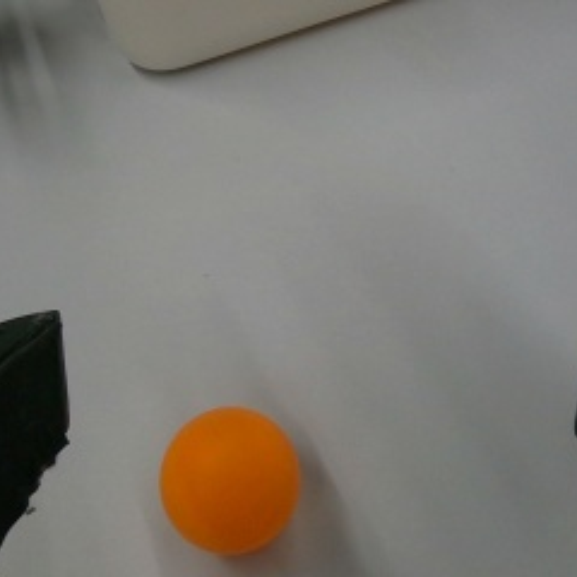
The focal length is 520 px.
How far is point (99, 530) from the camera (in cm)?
16.7
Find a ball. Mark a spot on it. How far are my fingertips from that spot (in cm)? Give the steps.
Where the fingertips would meet: pixel (309, 318), depth ≈ 11.2 cm
Ball: pixel (227, 477), depth ≈ 13.7 cm
Ahead = object depth - fingertip depth = 13.7 - 11.2 = 2.5 cm
Right of the fingertips ≈ -2.0 cm
Down from the fingertips ≈ 4.3 cm
Total distance = √(ahead² + right² + down²) = √(2.5² + (-2.0)² + 4.3²) = 5.4 cm
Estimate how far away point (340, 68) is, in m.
0.301
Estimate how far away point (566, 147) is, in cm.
24.2
